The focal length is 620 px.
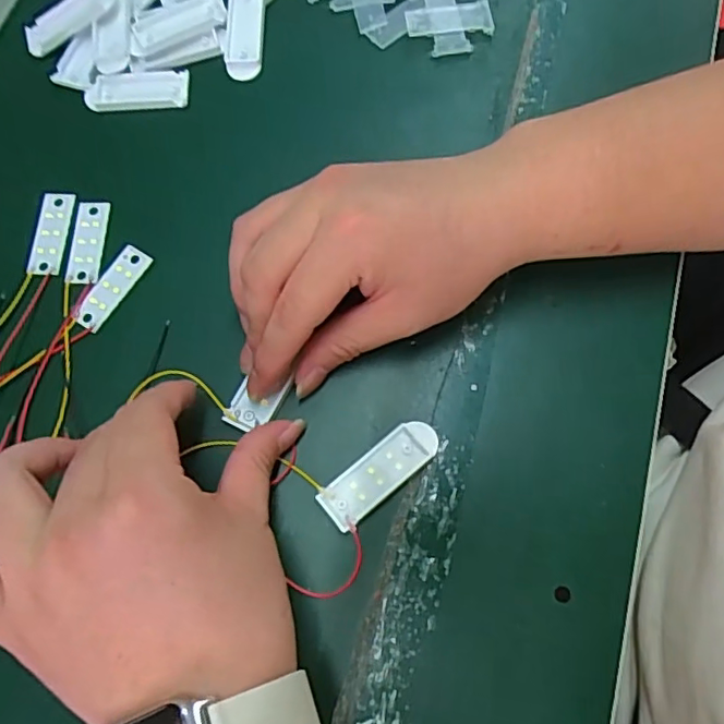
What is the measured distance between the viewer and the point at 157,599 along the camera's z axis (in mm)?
187

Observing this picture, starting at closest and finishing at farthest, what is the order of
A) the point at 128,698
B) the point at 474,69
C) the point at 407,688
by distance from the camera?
the point at 128,698 → the point at 407,688 → the point at 474,69

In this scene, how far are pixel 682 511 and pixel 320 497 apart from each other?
15.9 cm

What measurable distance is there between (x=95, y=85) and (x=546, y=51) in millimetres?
250

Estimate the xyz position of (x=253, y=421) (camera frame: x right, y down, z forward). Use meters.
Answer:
(-0.049, 0.027, 0.279)

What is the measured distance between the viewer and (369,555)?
0.261 meters

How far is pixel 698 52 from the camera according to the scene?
1.132 feet

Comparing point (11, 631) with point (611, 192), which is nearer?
point (11, 631)

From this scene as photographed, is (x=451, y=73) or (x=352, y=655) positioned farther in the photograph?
(x=451, y=73)

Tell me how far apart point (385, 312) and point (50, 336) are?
164 millimetres

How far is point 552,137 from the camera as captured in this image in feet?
0.860

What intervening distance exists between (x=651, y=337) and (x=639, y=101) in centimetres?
10.3

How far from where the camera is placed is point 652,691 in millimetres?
252

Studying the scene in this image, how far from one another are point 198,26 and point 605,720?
39.1 centimetres

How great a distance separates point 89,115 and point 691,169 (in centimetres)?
30.3

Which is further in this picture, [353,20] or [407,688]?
[353,20]

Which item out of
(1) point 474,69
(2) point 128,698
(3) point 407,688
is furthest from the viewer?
(1) point 474,69

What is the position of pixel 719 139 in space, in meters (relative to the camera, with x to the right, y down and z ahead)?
(0.143, -0.089, 0.248)

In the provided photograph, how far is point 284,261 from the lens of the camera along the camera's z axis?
0.821 feet

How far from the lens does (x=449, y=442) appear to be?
0.276 meters

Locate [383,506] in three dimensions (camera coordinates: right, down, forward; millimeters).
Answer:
(9, 62, 266)

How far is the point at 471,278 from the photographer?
0.263 metres

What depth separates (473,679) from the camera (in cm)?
24.7
